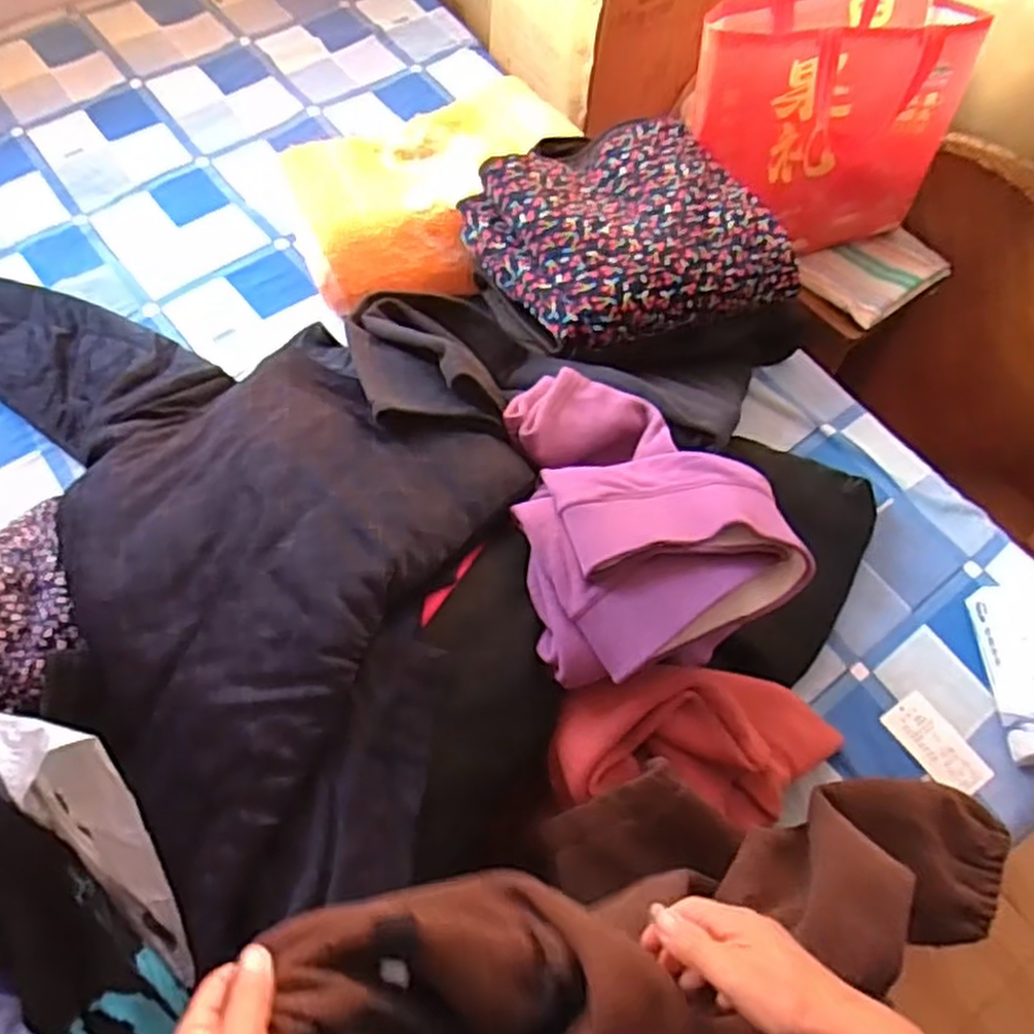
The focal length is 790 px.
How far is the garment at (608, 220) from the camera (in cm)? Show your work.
Opposite edges: (477, 274), (758, 198)
True size ≈ 34.9 cm
Size in pixels = √((758 − 477)² + (274 − 198)²) = 291 px
Depth = focal length × true size / size in pixels = 790 × 34.9 / 291 = 94.7 cm
